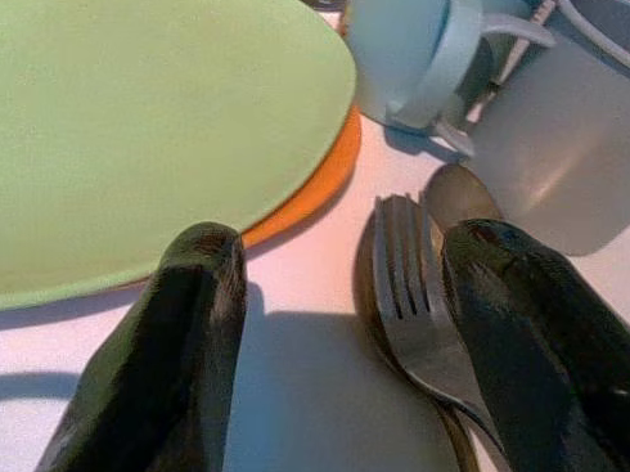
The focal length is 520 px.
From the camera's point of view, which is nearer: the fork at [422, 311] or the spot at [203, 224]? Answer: Looks like the spot at [203, 224].
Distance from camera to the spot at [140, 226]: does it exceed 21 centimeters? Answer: No
